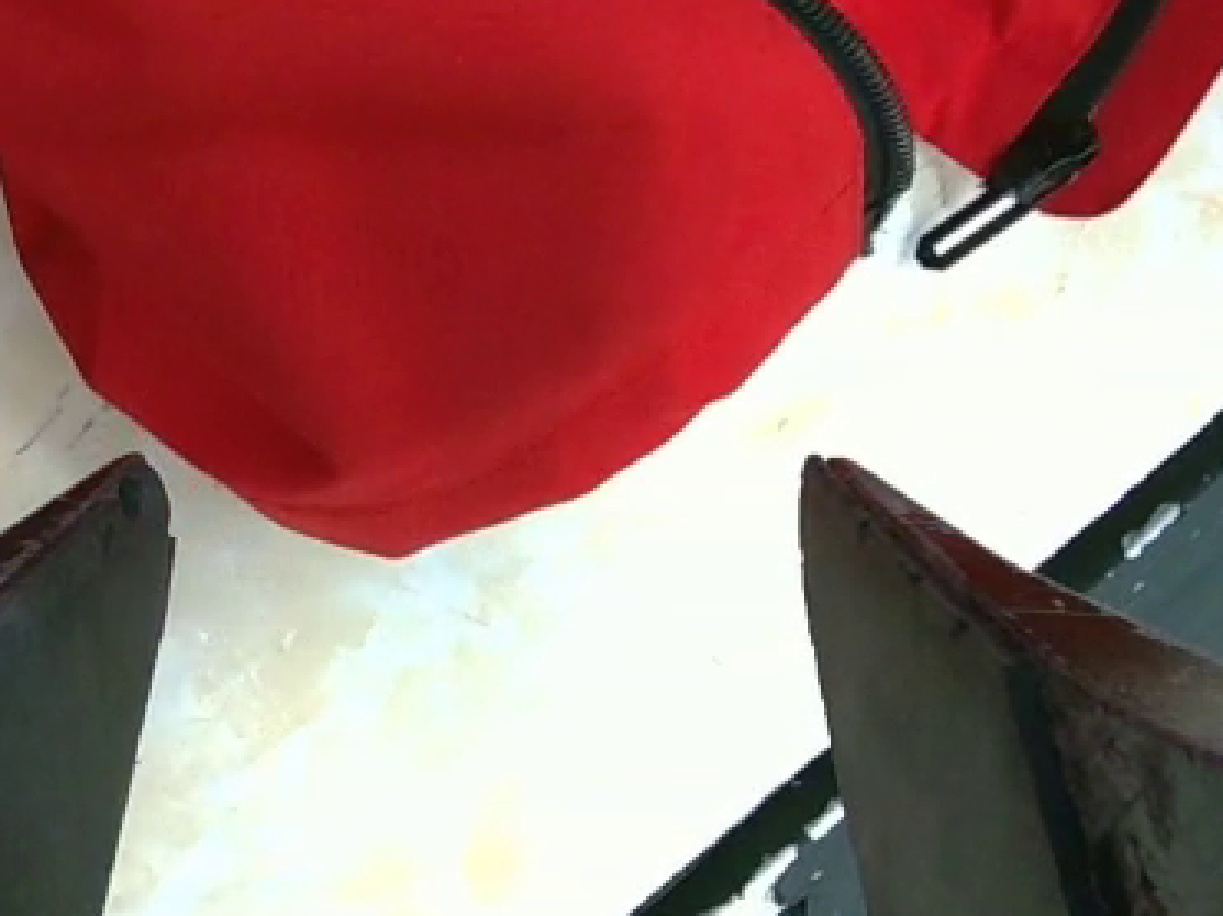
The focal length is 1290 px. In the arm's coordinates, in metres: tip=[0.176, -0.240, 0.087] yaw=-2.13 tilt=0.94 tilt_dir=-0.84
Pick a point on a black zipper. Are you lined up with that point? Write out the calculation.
Black zipper: at (1059, 143)
Spot straight below the gripper: (433, 477)
Offset right in the picture: about 0.138 m
Offset up in the picture: about 0.056 m
Picture right, in the arm's axes = (cos(yaw), sin(yaw)) = (cos(-2.13), sin(-2.13)) = (-0.531, -0.848)
Picture up, in the arm's axes = (-sin(yaw), cos(yaw)) = (0.848, -0.531)
Move = offset right * picture right + offset up * picture up = 0.138 * (-0.531, -0.848) + 0.056 * (0.848, -0.531) = (-0.026, -0.147) m
Goal = tip + move = (0.176, -0.240) + (-0.026, -0.147) = (0.150, -0.387) m
Length of the move = sqrt((-0.026)^2 + (-0.147)^2) = 0.149 m
Lined up (within 0.02 m)? 0.149 >= 0.02, so no
